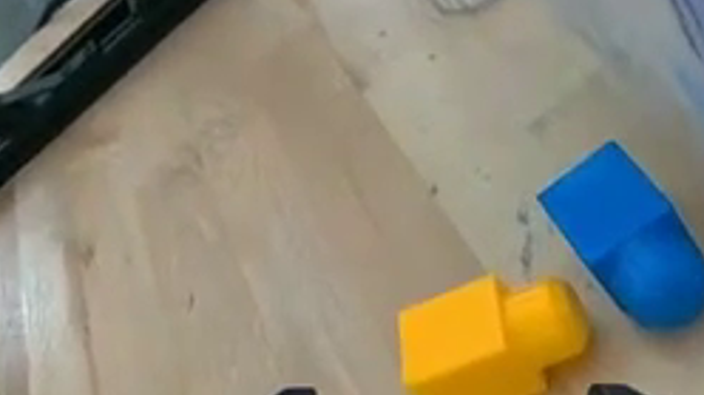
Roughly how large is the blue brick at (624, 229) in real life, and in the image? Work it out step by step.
Actual size ~ 6.2 cm
Edge pixels: (576, 165), (692, 320)
Size in the image = sqrt((692 - 576)**2 + (320 - 165)**2) = 194 px
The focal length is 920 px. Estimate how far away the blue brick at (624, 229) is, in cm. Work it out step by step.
Depth = focal length * actual size / size in the image = 920 * 6.2 / 194 = 29.4 cm
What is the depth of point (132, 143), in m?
0.57
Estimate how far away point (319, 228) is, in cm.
41.5
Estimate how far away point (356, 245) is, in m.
0.39
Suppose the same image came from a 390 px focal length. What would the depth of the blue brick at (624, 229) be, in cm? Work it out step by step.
Depth = focal length * actual size / size in the image = 390 * 6.2 / 194 = 12.5 cm
